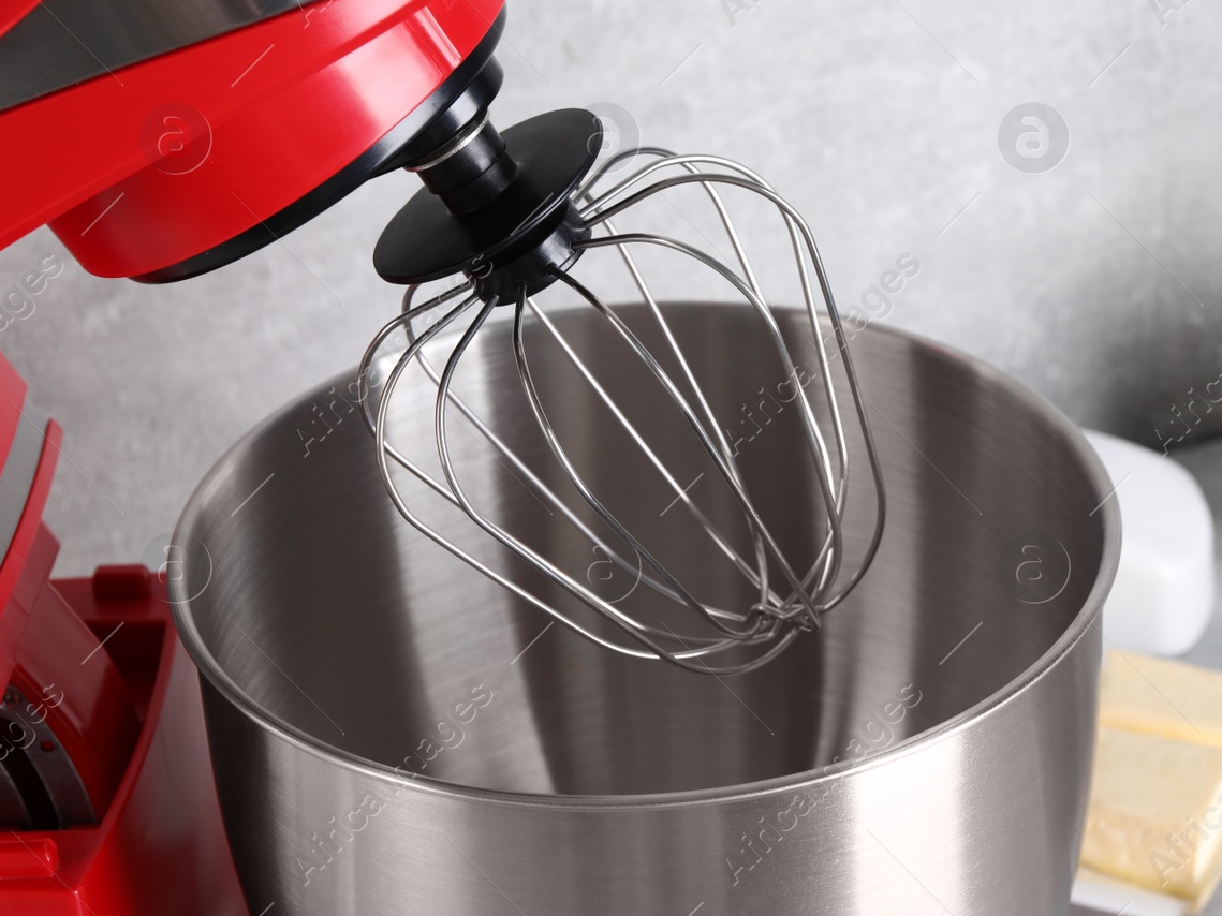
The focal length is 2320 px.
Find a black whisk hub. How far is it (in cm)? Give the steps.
Position in the image: (496, 205)
Edges: (387, 281), (604, 130)
Size in the image = √((604 - 387)² + (281 - 130)²) = 264 px
Real size ≈ 5.9 cm
Distance = focal length · real size / size in the image = 2320 · 5.9 / 264 = 51.8 cm
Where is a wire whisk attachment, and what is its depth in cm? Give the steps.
Position in the image: (638, 413)
Edges: (442, 145), (793, 639)
Size in the image = √((793 - 442)² + (639 - 145)²) = 606 px
Real size ≈ 17.2 cm
Distance = focal length · real size / size in the image = 2320 · 17.2 / 606 = 65.8 cm
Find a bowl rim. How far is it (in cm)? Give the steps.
Position in the image: (733, 788)
Edges: (238, 713), (1117, 570)
Size in the image = √((1117 - 238)² + (713 - 570)²) = 891 px
Real size ≈ 19.7 cm
Distance = focal length · real size / size in the image = 2320 · 19.7 / 891 = 51.3 cm
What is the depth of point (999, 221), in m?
0.88
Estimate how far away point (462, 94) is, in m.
0.50
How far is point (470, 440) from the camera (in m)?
0.66
